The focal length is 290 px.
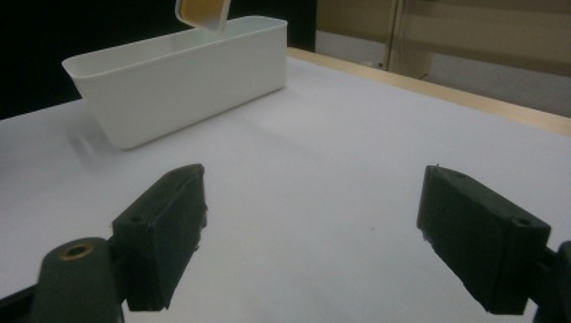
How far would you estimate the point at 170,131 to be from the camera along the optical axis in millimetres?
354

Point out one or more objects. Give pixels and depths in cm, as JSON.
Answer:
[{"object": "bin", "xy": [182, 74], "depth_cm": 33.2}]

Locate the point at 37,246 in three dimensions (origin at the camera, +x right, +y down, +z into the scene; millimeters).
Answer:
(-200, 69, 234)

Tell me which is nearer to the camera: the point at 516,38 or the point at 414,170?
the point at 414,170

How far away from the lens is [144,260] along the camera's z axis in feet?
0.21

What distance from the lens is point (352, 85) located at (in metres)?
0.44

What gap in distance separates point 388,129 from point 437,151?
0.06m

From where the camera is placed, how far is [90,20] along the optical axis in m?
0.67

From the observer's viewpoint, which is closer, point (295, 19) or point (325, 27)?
point (295, 19)

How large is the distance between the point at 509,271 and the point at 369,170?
0.22 metres

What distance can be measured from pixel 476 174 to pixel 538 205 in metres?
0.05

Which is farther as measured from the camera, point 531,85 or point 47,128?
point 531,85

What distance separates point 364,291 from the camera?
192 mm

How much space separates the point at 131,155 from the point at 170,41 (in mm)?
173

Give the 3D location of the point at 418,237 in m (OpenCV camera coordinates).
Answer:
(0.102, 0.058, 0.222)

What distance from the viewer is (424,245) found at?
0.709 ft

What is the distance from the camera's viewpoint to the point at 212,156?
0.32 meters

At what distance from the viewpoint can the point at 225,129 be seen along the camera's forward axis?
1.184ft
